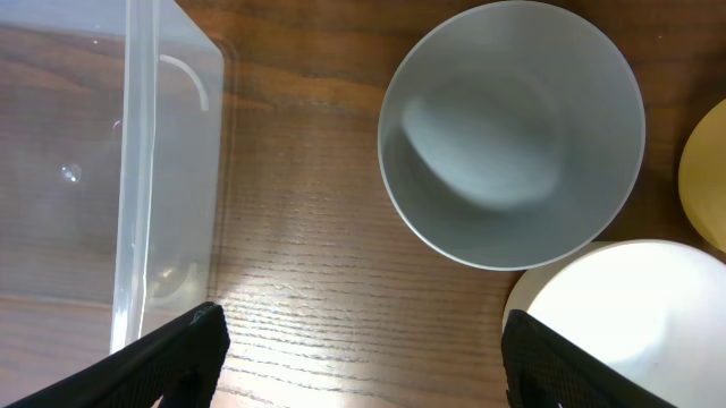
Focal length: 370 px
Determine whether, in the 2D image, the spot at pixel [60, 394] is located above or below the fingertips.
below
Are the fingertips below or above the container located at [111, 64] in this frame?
below
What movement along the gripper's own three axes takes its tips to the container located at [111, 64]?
14.3 centimetres to the left, 5.7 centimetres up, 15.0 centimetres forward
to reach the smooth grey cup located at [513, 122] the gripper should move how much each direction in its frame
8.7 centimetres to the right, 2.6 centimetres up, 13.8 centimetres forward
